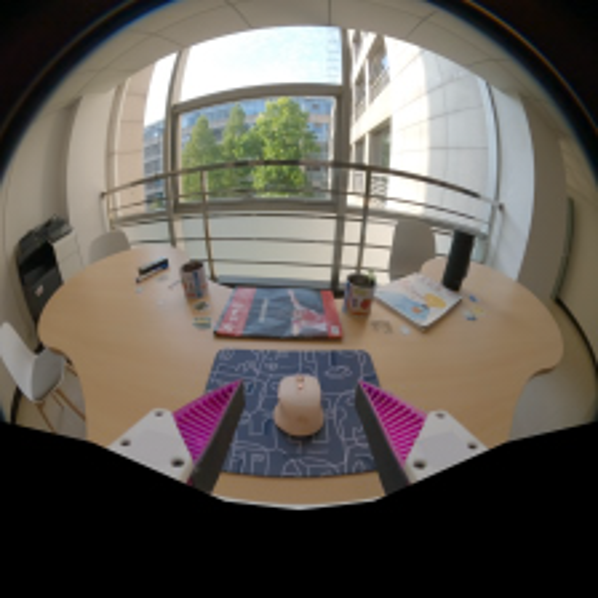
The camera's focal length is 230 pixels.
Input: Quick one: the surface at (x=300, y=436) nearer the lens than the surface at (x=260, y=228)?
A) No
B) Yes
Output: B
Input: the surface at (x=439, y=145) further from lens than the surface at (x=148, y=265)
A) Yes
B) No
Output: A
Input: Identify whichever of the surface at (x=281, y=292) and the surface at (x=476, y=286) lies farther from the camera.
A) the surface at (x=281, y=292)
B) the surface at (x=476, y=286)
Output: B
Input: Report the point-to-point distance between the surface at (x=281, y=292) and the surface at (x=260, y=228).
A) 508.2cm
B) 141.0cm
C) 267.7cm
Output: B
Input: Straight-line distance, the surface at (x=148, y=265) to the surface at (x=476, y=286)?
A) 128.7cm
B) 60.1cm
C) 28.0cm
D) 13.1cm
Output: A
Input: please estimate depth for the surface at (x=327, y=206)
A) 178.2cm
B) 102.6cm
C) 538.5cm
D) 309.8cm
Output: A
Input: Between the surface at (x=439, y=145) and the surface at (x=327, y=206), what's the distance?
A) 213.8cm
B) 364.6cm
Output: A
